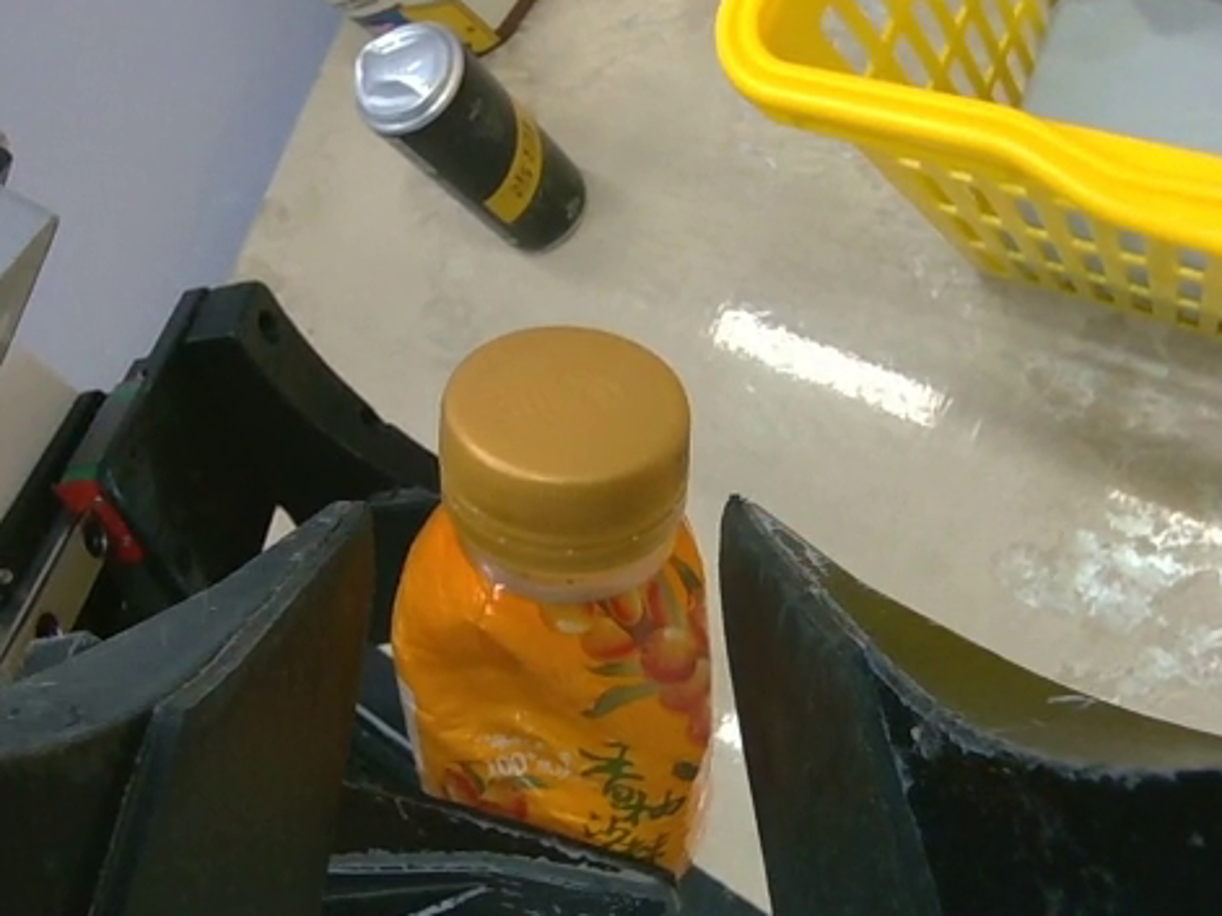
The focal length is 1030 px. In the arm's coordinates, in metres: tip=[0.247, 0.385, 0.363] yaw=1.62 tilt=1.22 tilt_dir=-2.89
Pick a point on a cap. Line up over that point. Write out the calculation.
Cap: pixel (566, 419)
Spot straight below the gripper: (540, 525)
Offset right in the image ≈ 0.002 m
Offset up in the image ≈ 0.017 m
Image right, in the arm's axes = (cos(yaw), sin(yaw)) = (cos(1.62), sin(1.62)) = (-0.049, 0.999)
Image up, in the arm's axes = (-sin(yaw), cos(yaw)) = (-0.999, -0.049)
Move = offset right × image right + offset up × image up = 0.002 × (-0.049, 0.999) + 0.017 × (-0.999, -0.049) = (-0.017, 0.001) m
Target = tip + move = (0.247, 0.385) + (-0.017, 0.001) = (0.230, 0.386) m
Length of the move = √((-0.017)² + 0.001²) = 0.017 m
Already lined up (within 0.02 m)? 0.017 < 0.02, so yes
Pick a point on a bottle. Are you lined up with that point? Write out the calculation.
Bottle: pixel (548, 621)
Spot straight below the gripper: (540, 525)
Offset right in the image ≈ -0.008 m
Offset up in the image ≈ -0.013 m
Image right, in the arm's axes = (cos(yaw), sin(yaw)) = (cos(1.62), sin(1.62)) = (-0.049, 0.999)
Image up, in the arm's axes = (-sin(yaw), cos(yaw)) = (-0.999, -0.049)
Move = offset right × image right + offset up × image up = -0.008 × (-0.049, 0.999) + (-0.013) × (-0.999, -0.049) = (0.013, -0.007) m
Target = tip + move = (0.247, 0.385) + (0.013, -0.007) = (0.260, 0.378) m
Length of the move = √(0.013² + (-0.007)²) = 0.015 m
Lined up (within 0.02 m)? 0.015 < 0.02, so yes
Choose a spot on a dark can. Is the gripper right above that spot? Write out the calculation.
Dark can: pixel (429, 94)
Spot straight below the gripper: (540, 525)
Offset right in the image ≈ -0.158 m
Offset up in the image ≈ 0.228 m
Image right, in the arm's axes = (cos(yaw), sin(yaw)) = (cos(1.62), sin(1.62)) = (-0.049, 0.999)
Image up, in the arm's axes = (-sin(yaw), cos(yaw)) = (-0.999, -0.049)
Move = offset right × image right + offset up × image up = -0.158 × (-0.049, 0.999) + 0.228 × (-0.999, -0.049) = (-0.220, -0.169) m
Target = tip + move = (0.247, 0.385) + (-0.220, -0.169) = (0.027, 0.216) m
Length of the move = √((-0.220)² + (-0.169)²) = 0.277 m
Lined up (within 0.02 m)? 0.277 ≥ 0.02, so no
